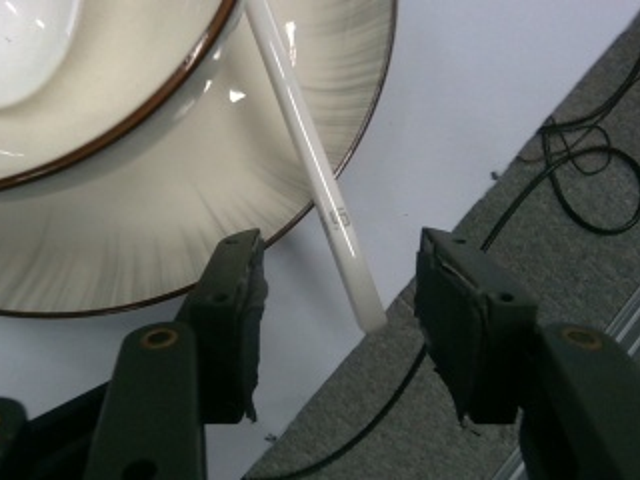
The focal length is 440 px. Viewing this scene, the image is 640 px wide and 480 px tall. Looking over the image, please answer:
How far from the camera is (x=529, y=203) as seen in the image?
900 millimetres

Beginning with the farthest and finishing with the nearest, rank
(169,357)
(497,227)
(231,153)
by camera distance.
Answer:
(497,227) → (231,153) → (169,357)

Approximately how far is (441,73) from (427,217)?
0.177ft

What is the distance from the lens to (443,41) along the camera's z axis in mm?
163

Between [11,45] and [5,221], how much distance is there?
4.8 cm

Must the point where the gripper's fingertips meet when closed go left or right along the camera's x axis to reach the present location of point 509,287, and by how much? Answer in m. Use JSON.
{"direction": "right", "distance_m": 0.029}

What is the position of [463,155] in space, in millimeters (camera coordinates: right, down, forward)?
(54, -32, 165)

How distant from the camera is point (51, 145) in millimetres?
116

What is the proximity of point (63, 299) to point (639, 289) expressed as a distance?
113.8 cm

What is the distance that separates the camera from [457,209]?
0.165m

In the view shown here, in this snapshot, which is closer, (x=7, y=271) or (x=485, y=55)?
(x=7, y=271)

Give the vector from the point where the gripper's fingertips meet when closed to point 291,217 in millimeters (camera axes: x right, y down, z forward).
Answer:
(-13, -13, 10)

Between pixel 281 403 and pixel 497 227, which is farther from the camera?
pixel 497 227

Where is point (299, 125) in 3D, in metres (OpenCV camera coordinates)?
(-0.006, -0.030, 0.115)

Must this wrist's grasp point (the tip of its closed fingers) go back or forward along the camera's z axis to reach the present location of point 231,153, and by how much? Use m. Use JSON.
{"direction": "forward", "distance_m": 0.025}

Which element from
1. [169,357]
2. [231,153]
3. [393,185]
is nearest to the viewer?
[169,357]

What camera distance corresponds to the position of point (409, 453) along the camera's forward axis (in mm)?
864

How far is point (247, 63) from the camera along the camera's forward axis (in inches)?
5.51

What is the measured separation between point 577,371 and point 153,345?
0.062 meters

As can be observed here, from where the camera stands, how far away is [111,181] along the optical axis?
0.433ft

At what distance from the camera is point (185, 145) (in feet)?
0.446

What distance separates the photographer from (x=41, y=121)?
0.116m

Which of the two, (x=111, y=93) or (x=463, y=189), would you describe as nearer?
(x=111, y=93)

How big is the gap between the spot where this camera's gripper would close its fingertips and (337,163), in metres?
0.031

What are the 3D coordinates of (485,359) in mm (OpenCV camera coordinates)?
(28, 20, 74)

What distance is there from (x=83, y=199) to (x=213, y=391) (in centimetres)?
8.7

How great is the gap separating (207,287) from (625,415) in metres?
0.063
